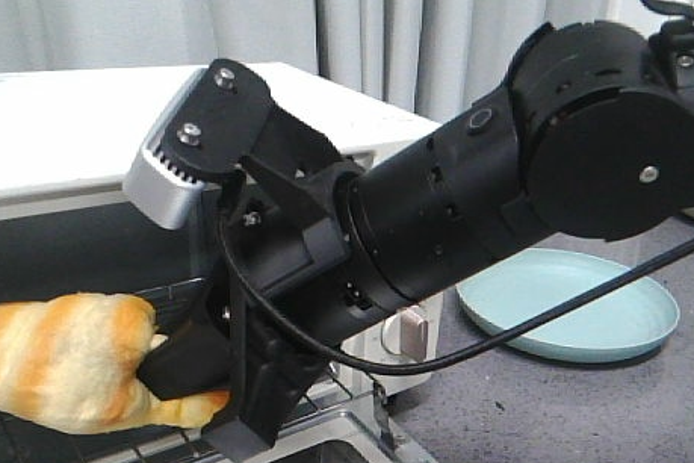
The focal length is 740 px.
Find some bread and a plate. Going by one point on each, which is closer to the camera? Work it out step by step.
Bread: at (53, 362), depth ≈ 32.4 cm
Plate: at (625, 324), depth ≈ 65.6 cm
Depths: 32.4 < 65.6
Closer: bread
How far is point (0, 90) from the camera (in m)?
0.421
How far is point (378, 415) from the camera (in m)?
0.446
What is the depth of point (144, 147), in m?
0.245
